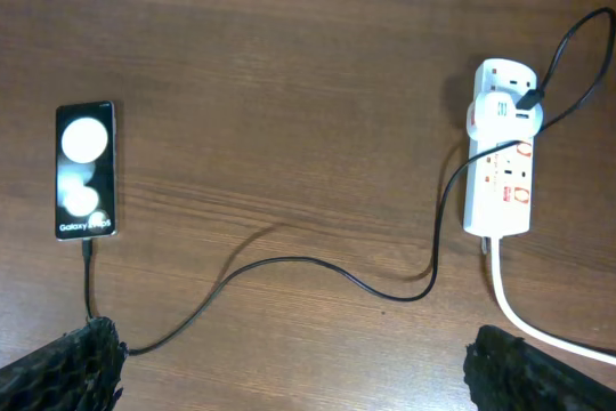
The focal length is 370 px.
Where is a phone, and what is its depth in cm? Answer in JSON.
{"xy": [86, 199], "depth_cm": 43.3}
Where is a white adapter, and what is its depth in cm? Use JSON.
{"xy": [501, 125], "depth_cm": 38.7}
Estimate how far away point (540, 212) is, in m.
0.427
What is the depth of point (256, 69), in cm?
46.8
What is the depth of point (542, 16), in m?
0.476
